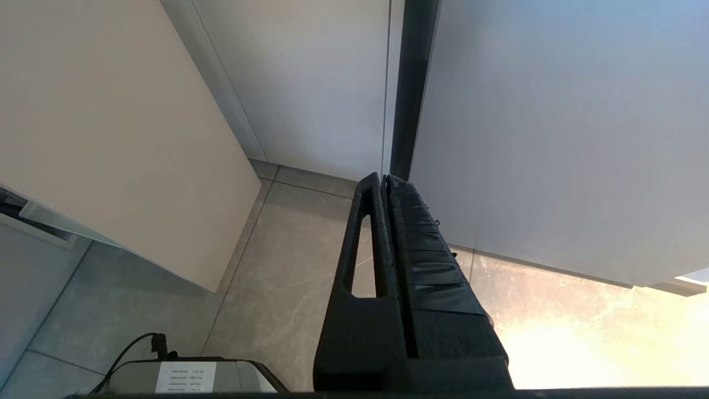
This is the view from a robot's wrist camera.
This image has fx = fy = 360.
How far does pixel (19, 271) lie from the point of view of this shot in inches? Digits only. 29.8
What distance separates pixel (61, 337) from the camera in inches? Digits only. 34.8
Depth to pixel (164, 92), please. (in inches) Digits only. 20.9
Give the depth of pixel (462, 134) relative to the camera. (in inches) Digits only. 20.2
Which is closest to the camera between pixel (546, 221) and pixel (525, 360)? pixel (546, 221)
I want to know how far pixel (164, 92) is from pixel (61, 337). (in inches) Digits only. 29.9
depth of pixel (640, 305)
(in inches) Digits only. 34.8
